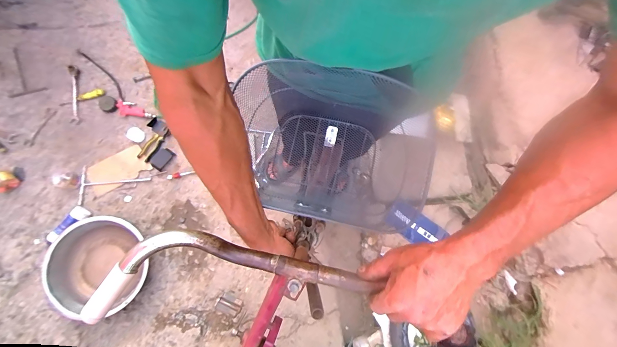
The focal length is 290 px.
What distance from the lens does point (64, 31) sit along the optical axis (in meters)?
1.451

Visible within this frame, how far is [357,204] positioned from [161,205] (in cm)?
89.9

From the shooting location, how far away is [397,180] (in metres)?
1.440

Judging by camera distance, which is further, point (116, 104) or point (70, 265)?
point (116, 104)

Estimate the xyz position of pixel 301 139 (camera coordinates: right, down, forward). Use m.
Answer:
(-0.017, -0.083, 0.692)

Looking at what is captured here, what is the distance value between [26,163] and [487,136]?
2.191 metres

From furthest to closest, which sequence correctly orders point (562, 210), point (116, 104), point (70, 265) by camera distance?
point (116, 104) > point (70, 265) > point (562, 210)

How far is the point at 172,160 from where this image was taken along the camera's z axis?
1314 mm

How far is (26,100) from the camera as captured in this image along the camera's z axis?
1.380 meters

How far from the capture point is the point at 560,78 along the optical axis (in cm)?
139.5

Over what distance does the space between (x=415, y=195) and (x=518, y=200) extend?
3.847 feet

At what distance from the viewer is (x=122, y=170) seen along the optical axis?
1316 millimetres

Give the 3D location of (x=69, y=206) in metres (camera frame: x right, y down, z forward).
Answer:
(-1.073, 0.147, 1.283)

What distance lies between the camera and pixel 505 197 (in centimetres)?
31.8

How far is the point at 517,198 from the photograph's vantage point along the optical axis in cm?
30.3

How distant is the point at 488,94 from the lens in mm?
1423

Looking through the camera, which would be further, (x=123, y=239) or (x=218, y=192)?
(x=123, y=239)

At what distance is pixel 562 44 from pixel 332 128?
157.4cm

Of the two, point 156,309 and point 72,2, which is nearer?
point 156,309

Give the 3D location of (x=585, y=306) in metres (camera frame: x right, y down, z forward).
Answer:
(1.147, 0.549, 1.183)

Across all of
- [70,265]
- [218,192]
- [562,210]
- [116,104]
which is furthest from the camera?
[116,104]

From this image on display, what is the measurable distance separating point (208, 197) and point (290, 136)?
0.770 metres

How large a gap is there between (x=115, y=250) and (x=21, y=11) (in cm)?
133.5
